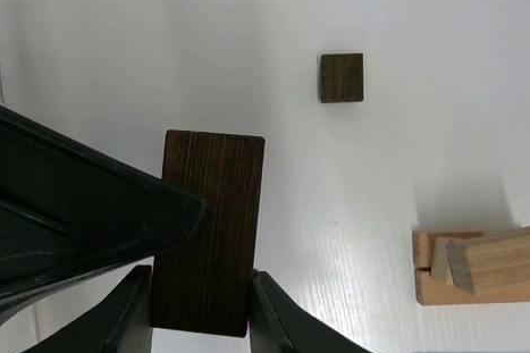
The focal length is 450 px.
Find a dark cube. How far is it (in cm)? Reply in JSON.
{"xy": [343, 76], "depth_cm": 32.1}
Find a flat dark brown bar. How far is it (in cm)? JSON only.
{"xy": [210, 229], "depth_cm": 13.2}
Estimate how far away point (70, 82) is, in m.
0.37
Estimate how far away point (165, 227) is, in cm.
12.3
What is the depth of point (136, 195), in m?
0.12
